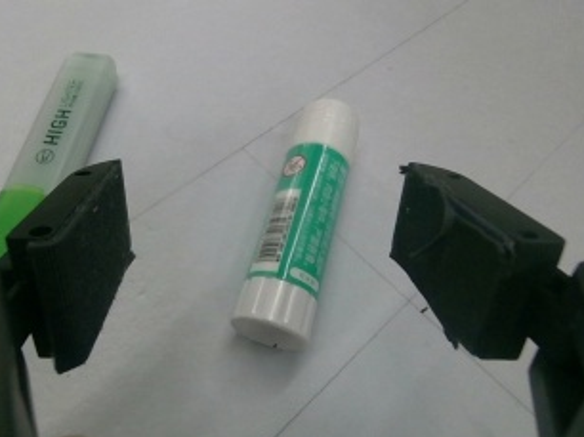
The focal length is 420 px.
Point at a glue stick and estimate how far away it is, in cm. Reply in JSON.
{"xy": [275, 310], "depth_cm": 12.2}
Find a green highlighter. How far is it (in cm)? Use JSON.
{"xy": [58, 144], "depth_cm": 16.2}
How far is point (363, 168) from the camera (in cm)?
17.8
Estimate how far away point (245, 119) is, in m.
0.190
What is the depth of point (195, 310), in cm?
14.6
